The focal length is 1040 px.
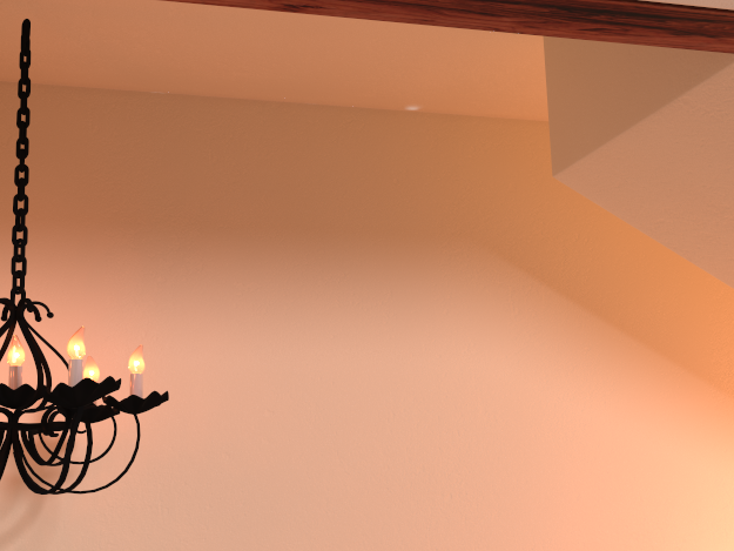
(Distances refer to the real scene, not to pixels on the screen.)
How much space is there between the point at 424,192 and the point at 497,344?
464 mm

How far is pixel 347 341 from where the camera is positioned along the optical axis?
273 cm

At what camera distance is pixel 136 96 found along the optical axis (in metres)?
2.73

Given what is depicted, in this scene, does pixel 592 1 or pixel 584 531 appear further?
pixel 584 531

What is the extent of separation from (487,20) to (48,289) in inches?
54.9

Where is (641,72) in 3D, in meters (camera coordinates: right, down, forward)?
(0.52, -0.39, 2.07)

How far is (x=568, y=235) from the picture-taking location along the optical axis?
301 centimetres

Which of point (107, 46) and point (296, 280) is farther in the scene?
point (296, 280)

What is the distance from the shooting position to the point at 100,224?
261 centimetres

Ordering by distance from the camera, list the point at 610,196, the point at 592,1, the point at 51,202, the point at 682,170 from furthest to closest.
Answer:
the point at 51,202
the point at 610,196
the point at 682,170
the point at 592,1

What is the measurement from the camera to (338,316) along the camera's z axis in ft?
8.99

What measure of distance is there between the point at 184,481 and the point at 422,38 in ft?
3.97

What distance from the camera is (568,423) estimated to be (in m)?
2.87

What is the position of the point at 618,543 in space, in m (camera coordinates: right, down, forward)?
(0.68, 0.73, 2.83)

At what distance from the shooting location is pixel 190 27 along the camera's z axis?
2.41 m

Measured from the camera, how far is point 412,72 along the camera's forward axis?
2.71m

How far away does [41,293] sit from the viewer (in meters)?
2.52

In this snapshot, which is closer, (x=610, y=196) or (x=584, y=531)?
(x=610, y=196)

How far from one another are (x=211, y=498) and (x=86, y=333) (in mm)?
516

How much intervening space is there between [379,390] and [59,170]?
999mm

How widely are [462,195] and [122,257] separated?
3.14ft

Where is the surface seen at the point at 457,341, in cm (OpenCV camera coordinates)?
(24, 18, 282)

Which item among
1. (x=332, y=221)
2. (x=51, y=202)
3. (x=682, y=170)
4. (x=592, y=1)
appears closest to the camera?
(x=592, y=1)
